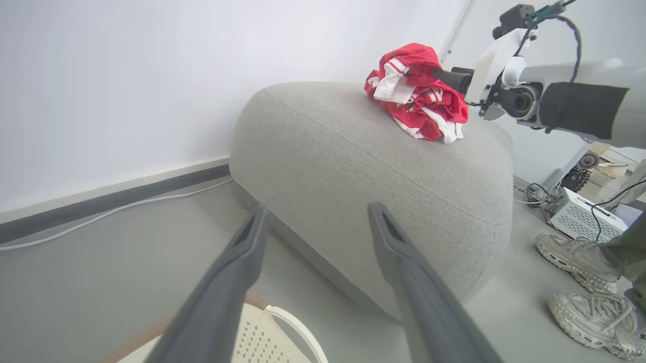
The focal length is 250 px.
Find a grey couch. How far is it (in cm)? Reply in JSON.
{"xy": [326, 158], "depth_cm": 41.6}
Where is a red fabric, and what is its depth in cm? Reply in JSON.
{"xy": [416, 54], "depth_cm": 39.8}
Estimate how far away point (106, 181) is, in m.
0.538
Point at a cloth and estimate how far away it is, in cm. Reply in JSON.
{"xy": [427, 106], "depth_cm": 41.9}
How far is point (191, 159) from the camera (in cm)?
68.8
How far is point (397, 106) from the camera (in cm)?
44.5
